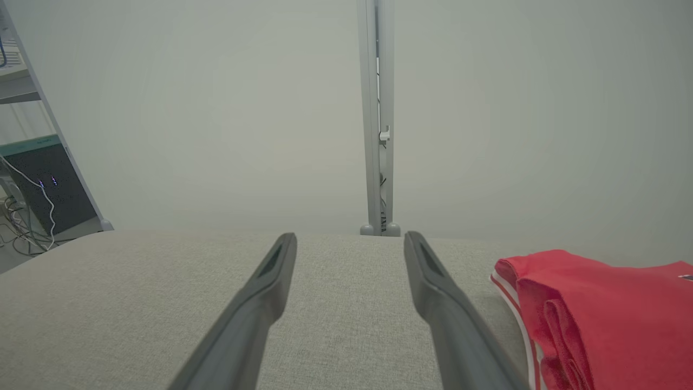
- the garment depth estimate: 17.3 cm.
